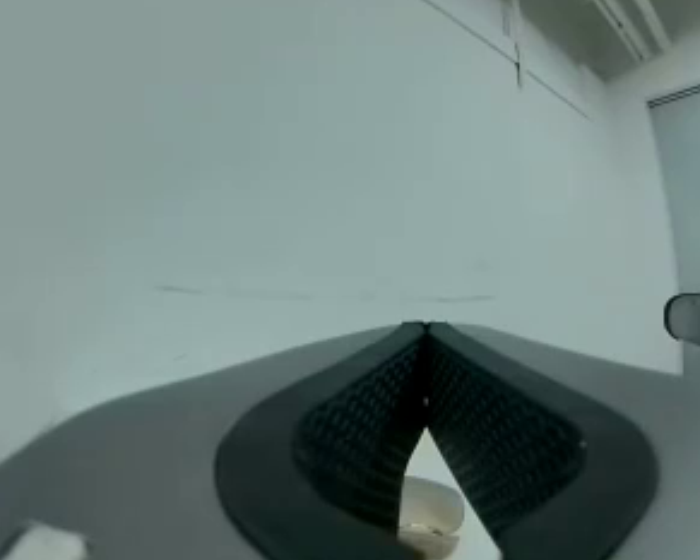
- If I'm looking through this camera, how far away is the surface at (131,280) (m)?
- Approx. 0.665 metres
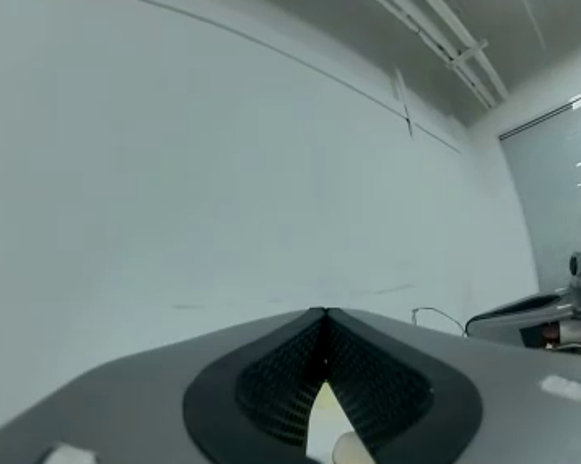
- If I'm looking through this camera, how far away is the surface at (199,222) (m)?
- Approx. 0.675 metres
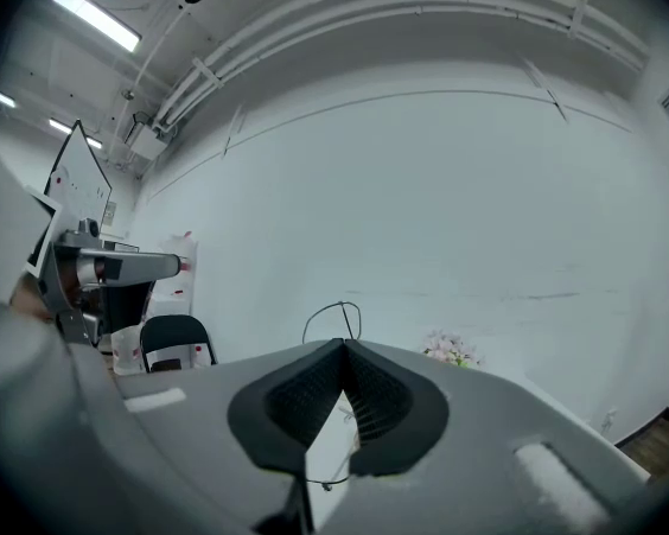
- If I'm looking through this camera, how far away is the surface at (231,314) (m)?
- Approx. 0.973 metres
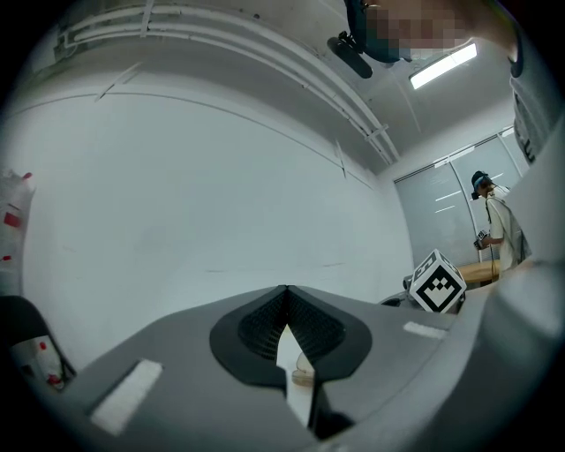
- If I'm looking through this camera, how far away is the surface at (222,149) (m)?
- Approx. 0.677 metres
